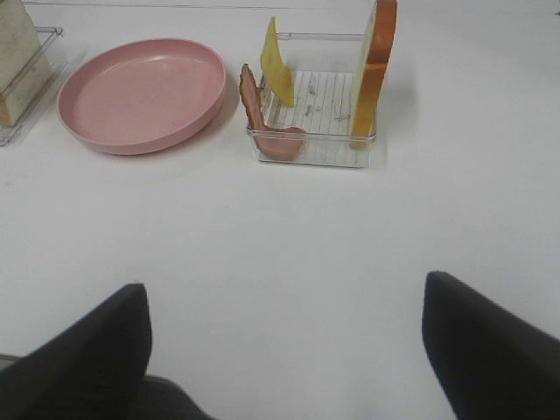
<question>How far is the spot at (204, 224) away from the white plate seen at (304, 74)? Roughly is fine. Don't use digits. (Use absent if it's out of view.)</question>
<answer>absent</answer>
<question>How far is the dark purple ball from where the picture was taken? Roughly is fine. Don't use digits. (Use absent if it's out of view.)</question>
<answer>absent</answer>
